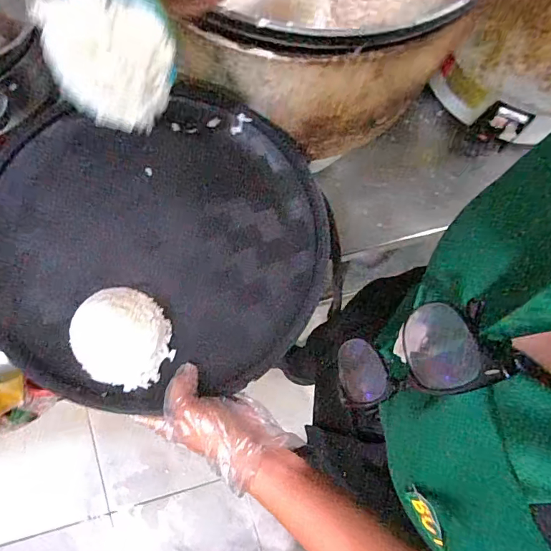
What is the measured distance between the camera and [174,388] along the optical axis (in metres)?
0.349

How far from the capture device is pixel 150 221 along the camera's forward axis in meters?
0.453

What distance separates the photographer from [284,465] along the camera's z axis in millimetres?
338

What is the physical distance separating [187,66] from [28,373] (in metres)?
0.369

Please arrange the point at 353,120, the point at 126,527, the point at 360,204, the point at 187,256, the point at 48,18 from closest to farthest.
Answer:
the point at 48,18 → the point at 187,256 → the point at 353,120 → the point at 360,204 → the point at 126,527

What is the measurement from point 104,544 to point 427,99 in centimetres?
139.4

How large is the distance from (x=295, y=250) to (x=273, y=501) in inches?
9.68

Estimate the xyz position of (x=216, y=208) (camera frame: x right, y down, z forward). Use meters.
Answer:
(-0.067, -0.067, 0.466)

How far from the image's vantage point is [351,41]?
457 mm

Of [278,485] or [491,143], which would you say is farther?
[491,143]

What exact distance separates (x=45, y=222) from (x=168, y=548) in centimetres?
115.3

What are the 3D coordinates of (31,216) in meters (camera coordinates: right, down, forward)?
(-0.254, -0.059, 0.423)

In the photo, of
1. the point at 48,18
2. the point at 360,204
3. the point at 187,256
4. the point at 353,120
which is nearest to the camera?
the point at 48,18

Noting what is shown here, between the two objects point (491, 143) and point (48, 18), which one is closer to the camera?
point (48, 18)

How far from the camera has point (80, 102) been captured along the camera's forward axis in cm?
32.1

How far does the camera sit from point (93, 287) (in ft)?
1.342

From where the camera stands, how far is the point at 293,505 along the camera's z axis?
322 millimetres

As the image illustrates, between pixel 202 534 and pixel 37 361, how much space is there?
109.9cm

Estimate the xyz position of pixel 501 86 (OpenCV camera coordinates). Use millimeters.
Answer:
(338, -280, 766)

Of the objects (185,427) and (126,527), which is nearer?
(185,427)

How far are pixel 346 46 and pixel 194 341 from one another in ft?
1.055

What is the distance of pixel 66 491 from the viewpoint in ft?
3.719

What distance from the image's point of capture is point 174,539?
1164mm
